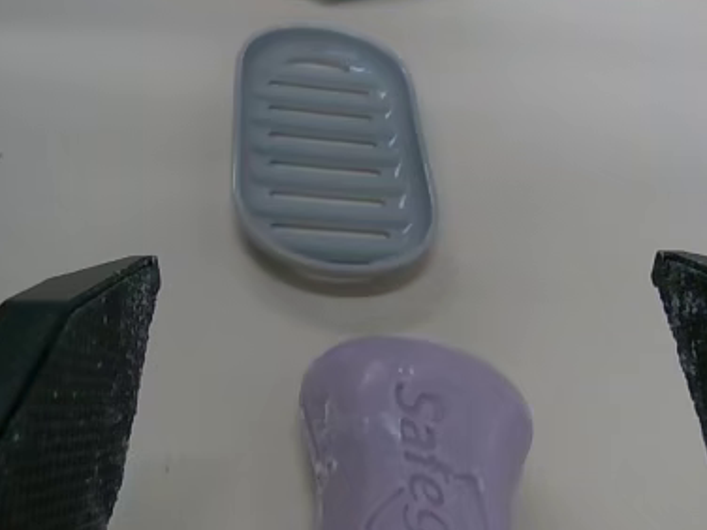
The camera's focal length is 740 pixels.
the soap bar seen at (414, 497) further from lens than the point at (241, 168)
No.
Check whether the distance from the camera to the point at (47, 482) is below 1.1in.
No.
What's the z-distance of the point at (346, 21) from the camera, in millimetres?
289mm from the camera.
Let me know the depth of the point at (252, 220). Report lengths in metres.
Somewhere near 0.200m.
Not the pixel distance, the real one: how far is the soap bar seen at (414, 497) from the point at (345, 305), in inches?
About 2.8in apart.
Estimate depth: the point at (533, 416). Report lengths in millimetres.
Close to 179mm.
